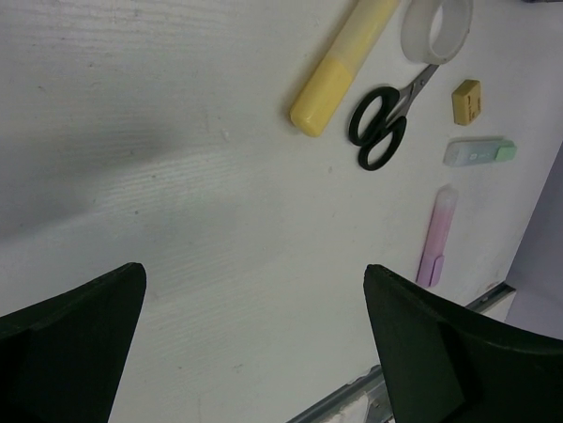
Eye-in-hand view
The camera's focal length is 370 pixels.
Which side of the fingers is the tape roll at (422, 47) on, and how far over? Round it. 11cm to the right to line up with the tape roll at (422, 47).
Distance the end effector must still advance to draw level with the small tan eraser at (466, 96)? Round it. It's 19cm.
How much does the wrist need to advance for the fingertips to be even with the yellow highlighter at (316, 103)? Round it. Roughly 10cm.
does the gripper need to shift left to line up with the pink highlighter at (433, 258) No.
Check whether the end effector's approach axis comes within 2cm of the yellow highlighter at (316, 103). No.
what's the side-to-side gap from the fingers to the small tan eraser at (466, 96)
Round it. Estimate: 17cm to the right.
